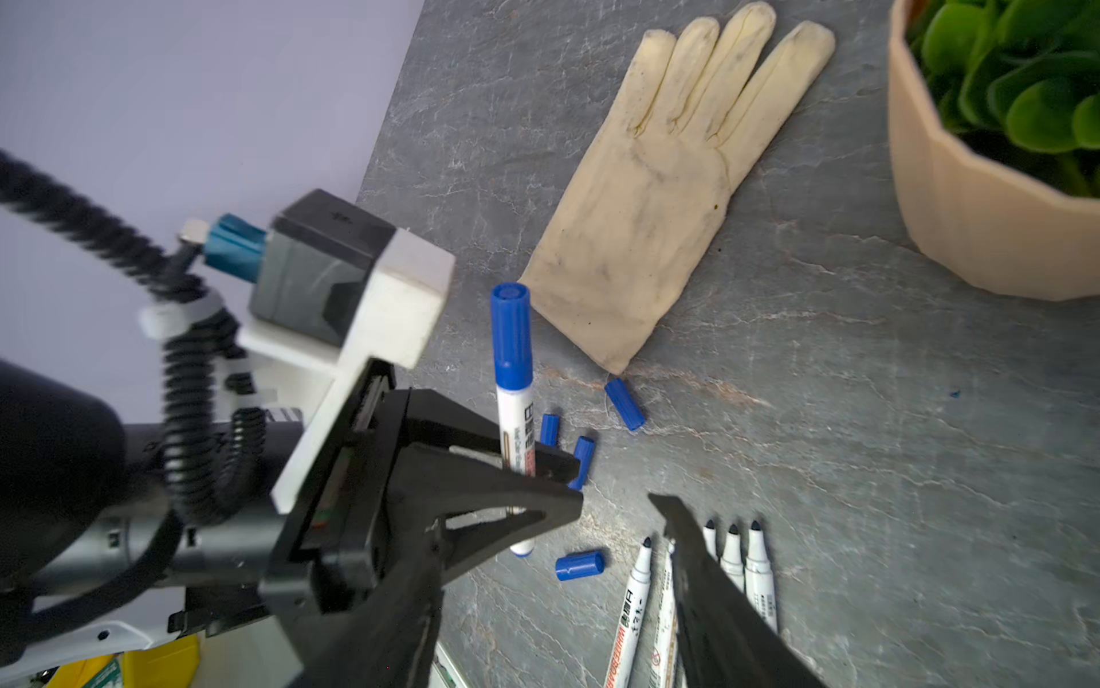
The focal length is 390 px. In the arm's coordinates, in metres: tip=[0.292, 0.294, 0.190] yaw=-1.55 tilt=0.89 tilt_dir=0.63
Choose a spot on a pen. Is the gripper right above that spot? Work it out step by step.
Pen: at (517, 417)
Going straight down, the gripper lands at: (721, 475)
Gap right in the picture ≈ -0.035 m
Gap up in the picture ≈ 0.032 m
Picture right, in the arm's axes = (cos(yaw), sin(yaw)) = (cos(-1.55), sin(-1.55)) = (0.021, -1.000)
Picture up, in the arm's axes = (-sin(yaw), cos(yaw)) = (1.000, 0.021)
Move = gap right × picture right + gap up × picture up = -0.035 × (0.021, -1.000) + 0.032 × (1.000, 0.021) = (0.031, 0.036) m
New position = tip + move = (0.292, 0.294) + (0.031, 0.036) = (0.323, 0.330) m
Distance to move = √(0.031² + 0.036²) = 0.048 m
Lined up (within 0.02 m)? 0.048 ≥ 0.02, so no
